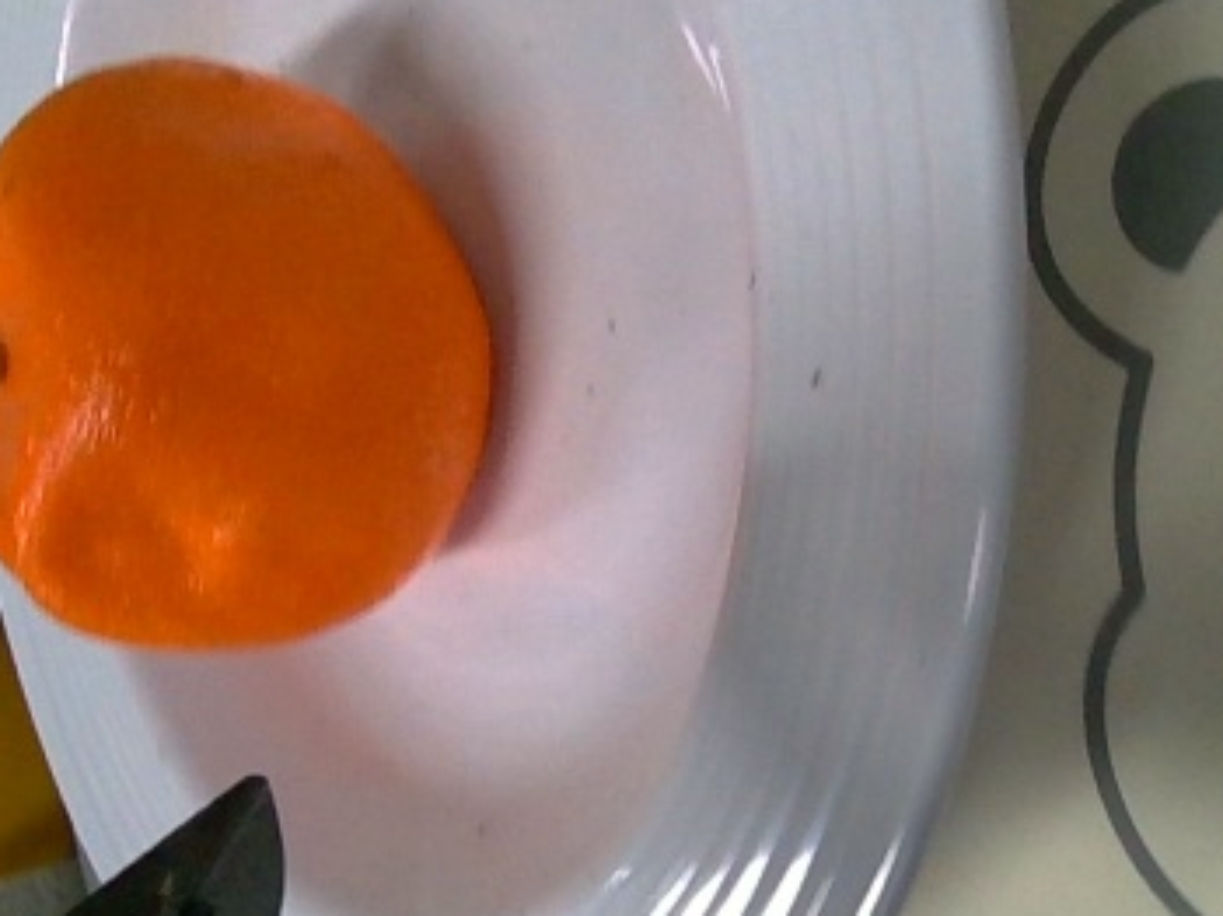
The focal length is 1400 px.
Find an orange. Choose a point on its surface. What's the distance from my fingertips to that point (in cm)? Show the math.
Where the fingertips would meet: pixel (826, 816), depth ≈ 10.0 cm
Orange: pixel (214, 337), depth ≈ 15.2 cm
Forward = object depth - fingertip depth = 15.2 - 10.0 = 5.2 cm
Right of the fingertips ≈ -6.3 cm
Down from the fingertips ≈ -4.1 cm
Straight-line distance = √(forward² + right² + down²) = √(5.2² + (-6.3)² + (-4.1)²) = 9.1 cm
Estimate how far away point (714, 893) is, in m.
0.130
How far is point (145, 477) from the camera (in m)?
0.151
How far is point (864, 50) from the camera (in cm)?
11.2
